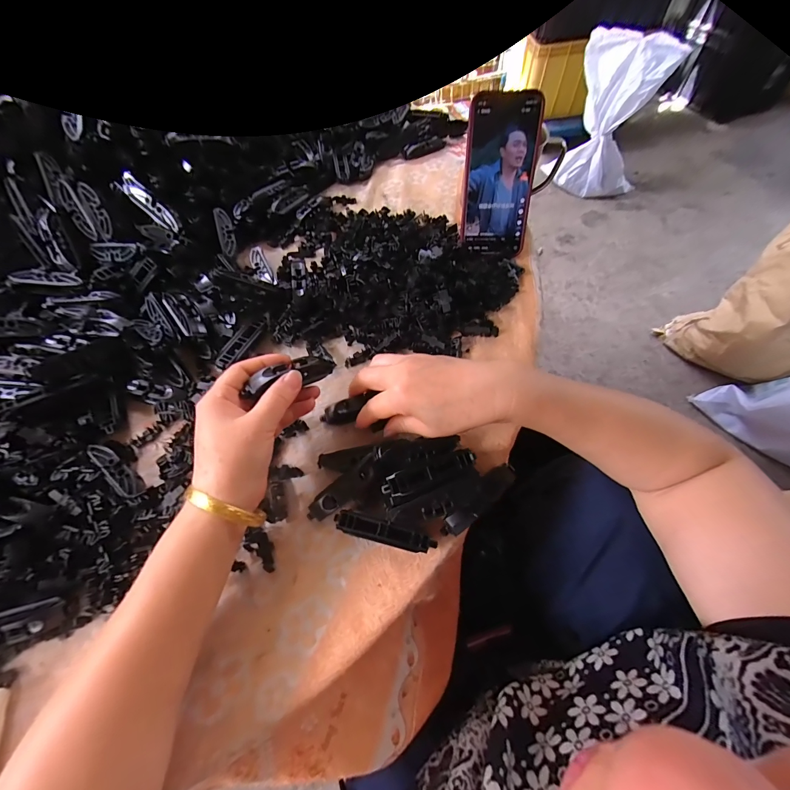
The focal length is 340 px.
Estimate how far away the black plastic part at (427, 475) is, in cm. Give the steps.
Edges: (380, 489), (474, 458)
Actual span parallel to the image plane: about 8.2 cm
Span in the image = sqrt((474 - 380)^2 + (489 - 458)^2) = 99 px
Depth = focal length * actual span / span in the image = 340 * 8.2 / 99 = 28.2 cm
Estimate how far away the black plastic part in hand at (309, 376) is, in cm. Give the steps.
Edges: (240, 393), (334, 362)
Actual span parallel to the image plane: about 8.2 cm
Span in the image = sqrt((334 - 240)^2 + (393 - 362)^2) = 99 px
Depth = focal length * actual span / span in the image = 340 * 8.2 / 99 = 28.2 cm
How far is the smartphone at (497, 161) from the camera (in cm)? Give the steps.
Edges: (508, 91), (489, 247)
Actual span parallel to the image plane: about 17.6 cm
Span in the image = sqrt((508 - 489)^2 + (247 - 91)^2) = 157 px
Depth = focal length * actual span / span in the image = 340 * 17.6 / 157 = 38.1 cm
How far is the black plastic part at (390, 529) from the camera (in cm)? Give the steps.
Edges: (334, 517), (436, 547)
Actual span parallel to the image plane: about 8.6 cm
Span in the image = sqrt((436 - 334)^2 + (547 - 517)^2) = 106 px
Depth = focal length * actual span / span in the image = 340 * 8.6 / 106 = 27.6 cm
